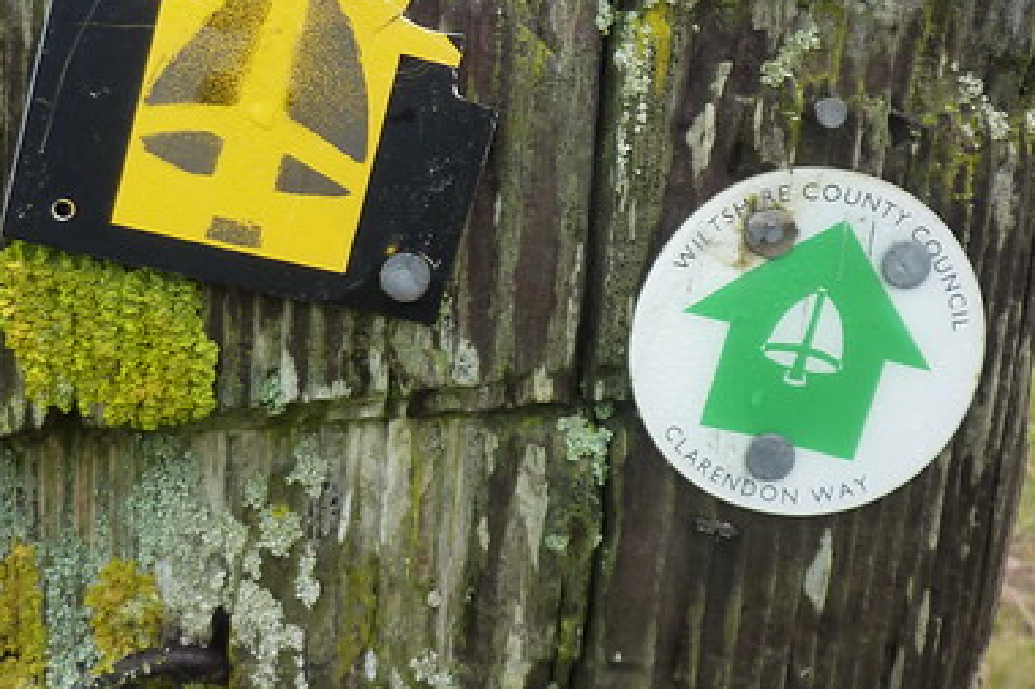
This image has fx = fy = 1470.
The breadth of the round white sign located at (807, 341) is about 7.7 centimetres.
